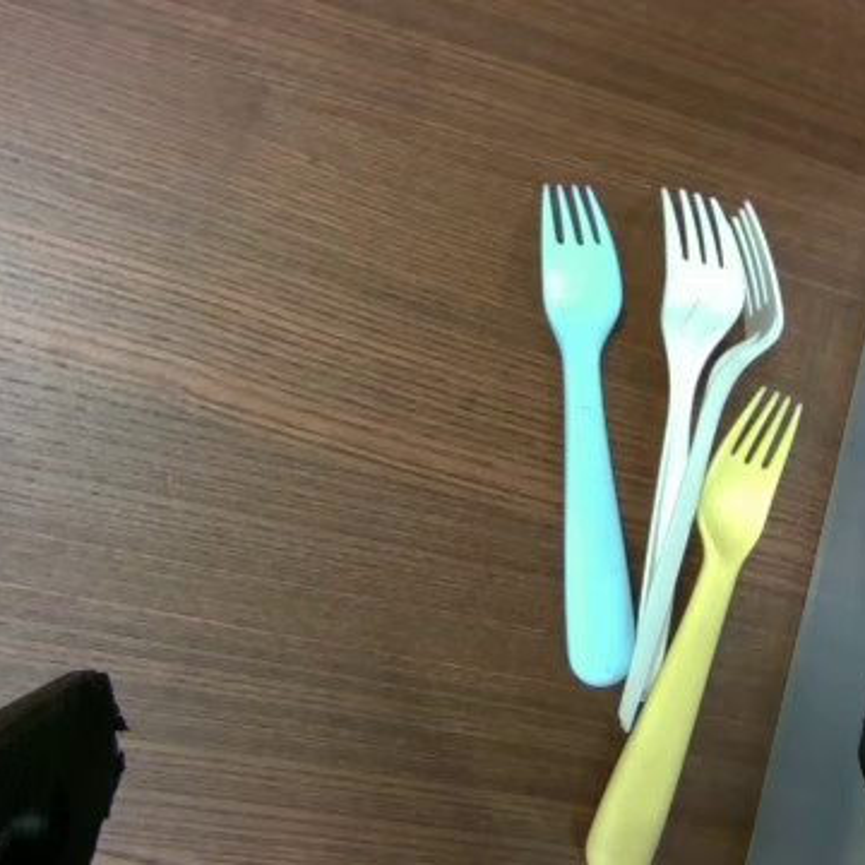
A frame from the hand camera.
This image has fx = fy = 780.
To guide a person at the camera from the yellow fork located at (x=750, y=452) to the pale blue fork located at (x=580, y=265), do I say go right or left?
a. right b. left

b.

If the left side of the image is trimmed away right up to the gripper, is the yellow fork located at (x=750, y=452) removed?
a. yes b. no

b.

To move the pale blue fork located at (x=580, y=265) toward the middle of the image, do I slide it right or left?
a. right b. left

b.

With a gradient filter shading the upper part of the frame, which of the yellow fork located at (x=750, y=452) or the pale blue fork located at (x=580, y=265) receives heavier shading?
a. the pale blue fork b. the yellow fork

a.

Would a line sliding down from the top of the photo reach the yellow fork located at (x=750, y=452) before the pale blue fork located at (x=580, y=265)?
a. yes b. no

b.

